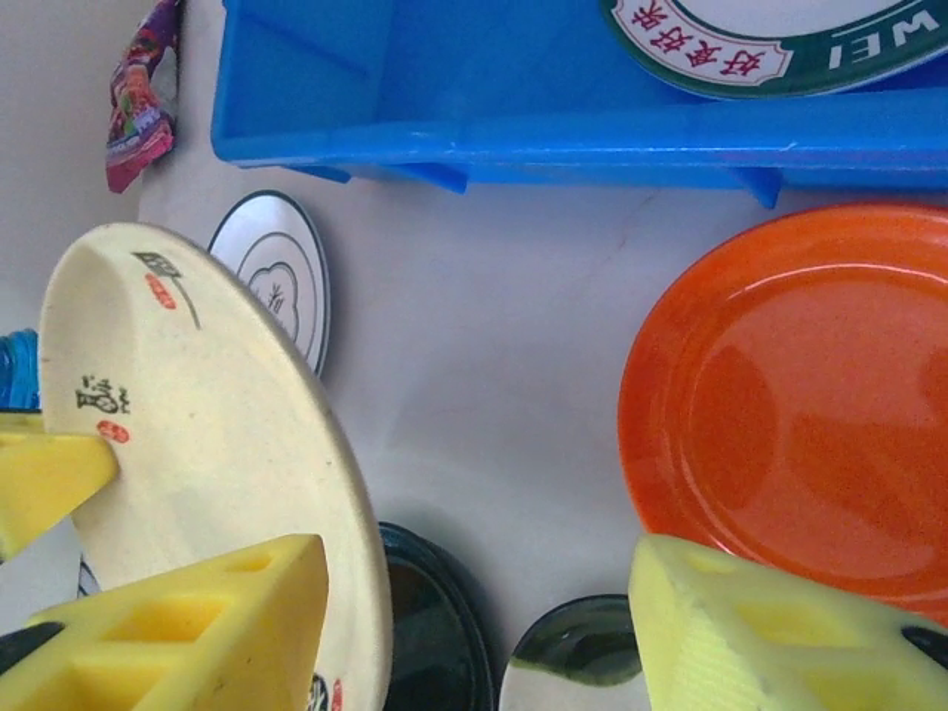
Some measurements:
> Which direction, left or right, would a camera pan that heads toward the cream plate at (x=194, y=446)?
Left
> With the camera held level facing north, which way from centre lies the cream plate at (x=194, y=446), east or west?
West
